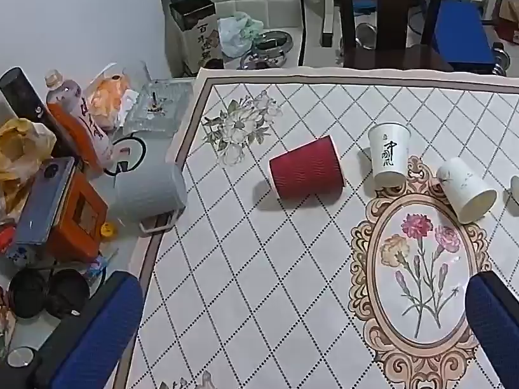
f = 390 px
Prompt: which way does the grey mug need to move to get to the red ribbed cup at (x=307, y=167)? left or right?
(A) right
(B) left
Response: (A)

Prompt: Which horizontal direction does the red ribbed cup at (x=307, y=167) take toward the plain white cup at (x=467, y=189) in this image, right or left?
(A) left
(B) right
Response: (B)

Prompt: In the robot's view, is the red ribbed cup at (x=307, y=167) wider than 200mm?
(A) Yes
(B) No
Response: (B)

